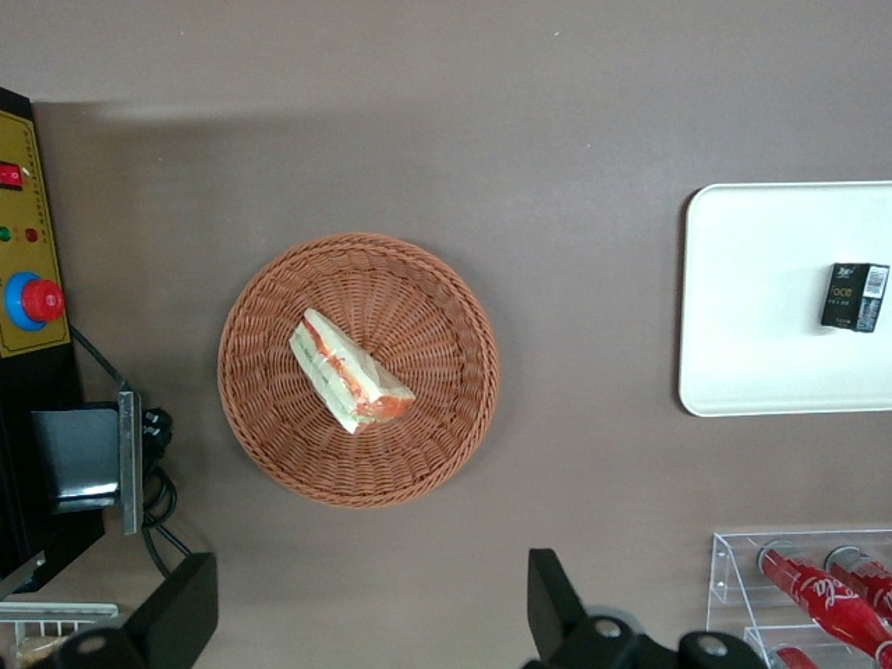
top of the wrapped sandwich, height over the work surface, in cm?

It reaches 13.0 cm.

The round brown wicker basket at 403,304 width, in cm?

Just about 29.0 cm.

